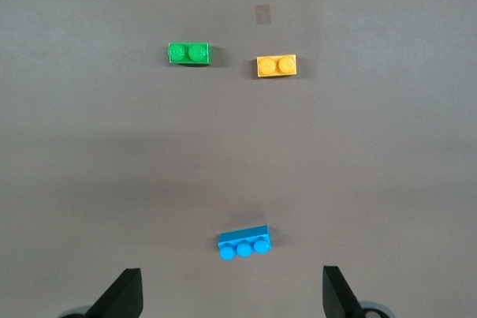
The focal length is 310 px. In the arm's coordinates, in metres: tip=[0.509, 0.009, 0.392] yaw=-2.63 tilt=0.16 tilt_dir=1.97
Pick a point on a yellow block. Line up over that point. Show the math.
Yellow block: at (277, 65)
Going straight down, the gripper lands at: (251, 137)
Offset right in the picture ≈ 0.045 m
Offset up in the picture ≈ 0.123 m
Picture right, in the arm's axes = (cos(yaw), sin(yaw)) = (cos(-2.63), sin(-2.63)) = (-0.872, -0.490)
Picture up, in the arm's axes = (-sin(yaw), cos(yaw)) = (0.490, -0.872)
Move = offset right · picture right + offset up · picture up = 0.045 · (-0.872, -0.490) + 0.123 · (0.490, -0.872) = (0.021, -0.129) m
Target = tip + move = (0.509, 0.009) + (0.021, -0.129) = (0.530, -0.120) m
Length of the move = √(0.021² + (-0.129)²) = 0.131 m
Lined up to begin with (within 0.02 m)? 0.131 ≥ 0.02, so no
